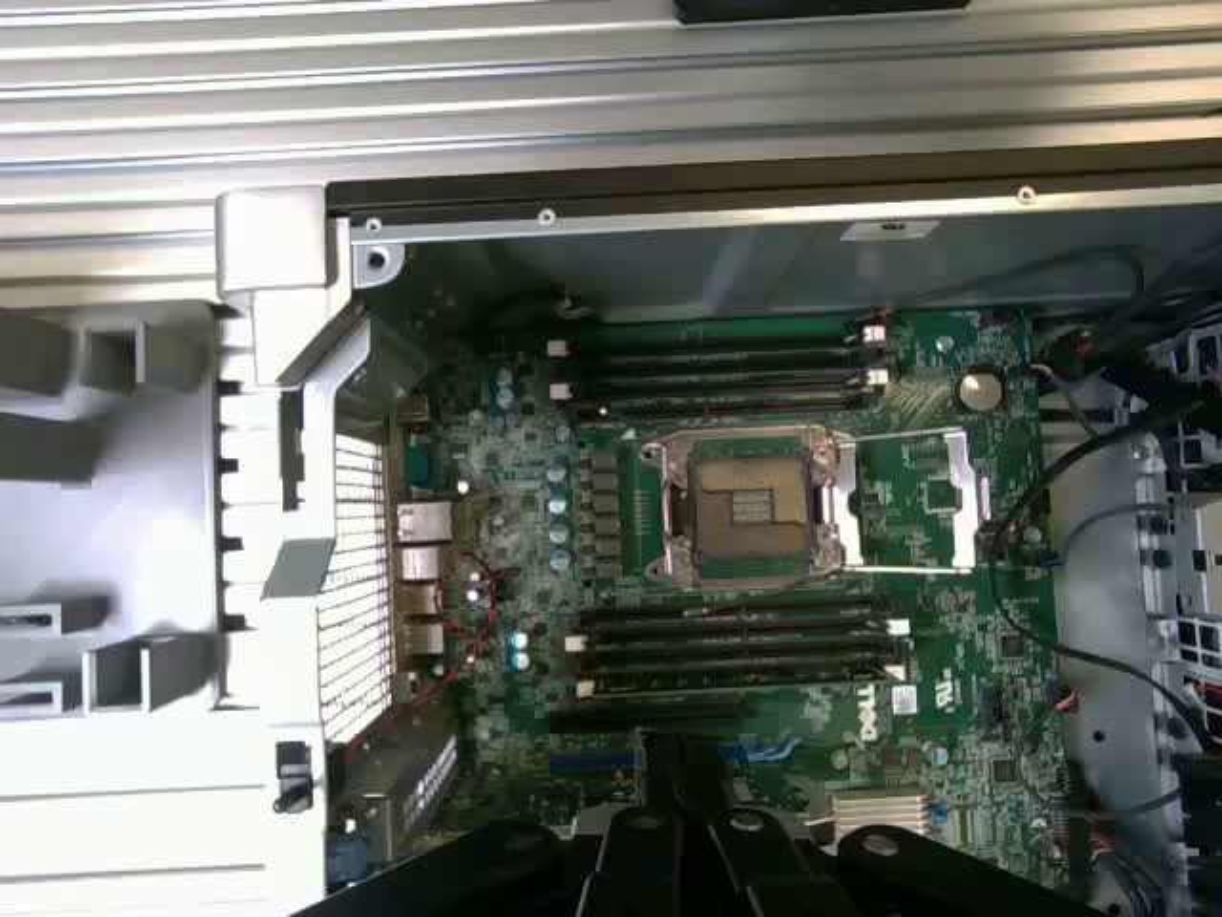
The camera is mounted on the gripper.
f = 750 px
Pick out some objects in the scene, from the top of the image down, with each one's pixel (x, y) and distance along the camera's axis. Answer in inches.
1. black cable: [1127, 256], 11.2 in
2. black RAM slot: [713, 344], 14.3 in
3. black RAM slot: [690, 362], 14.3 in
4. black RAM slot: [644, 386], 14.3 in
5. black RAM slot: [676, 390], 14.3 in
6. black RAM slot: [583, 411], 14.3 in
7. green computer motherboard: [739, 532], 14.2 in
8. black RAM slot: [682, 606], 14.0 in
9. black RAM slot: [749, 623], 13.9 in
10. black RAM slot: [594, 660], 13.6 in
11. black RAM slot: [726, 661], 13.8 in
12. black RAM slot: [841, 671], 13.7 in
13. black RAM slot: [592, 717], 13.9 in
14. black plastic part: [293, 768], 8.2 in

